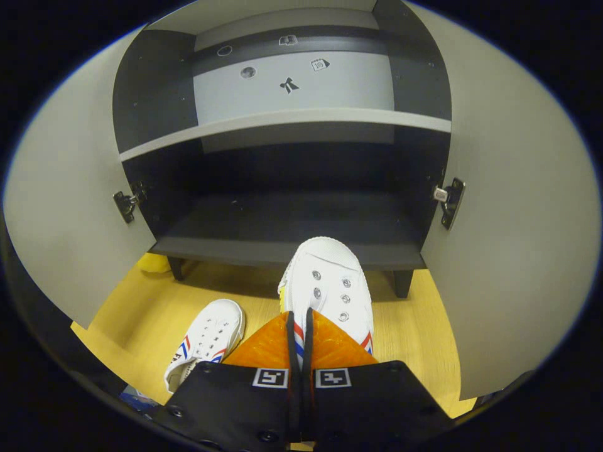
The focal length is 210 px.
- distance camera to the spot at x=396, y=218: 0.327 meters
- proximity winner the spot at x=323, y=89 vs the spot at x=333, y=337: the spot at x=333, y=337
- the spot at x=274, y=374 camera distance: 0.060 meters
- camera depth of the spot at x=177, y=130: 0.348 meters
